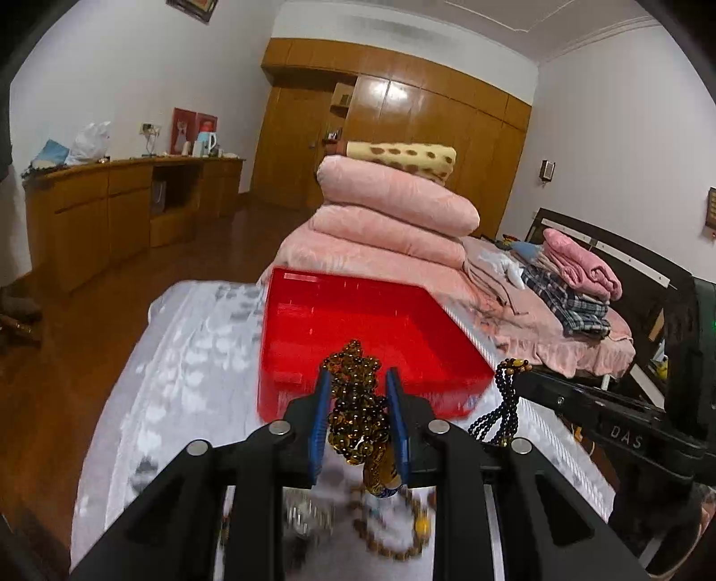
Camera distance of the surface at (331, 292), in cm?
roughly 42.2 centimeters
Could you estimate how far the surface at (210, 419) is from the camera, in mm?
roughly 210 millimeters
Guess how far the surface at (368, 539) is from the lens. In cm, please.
roughly 14.9 centimeters
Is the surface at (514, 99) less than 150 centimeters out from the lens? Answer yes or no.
no
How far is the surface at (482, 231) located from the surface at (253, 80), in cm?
roughly 362.6 centimeters
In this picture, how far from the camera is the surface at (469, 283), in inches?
roughly 38.8 inches
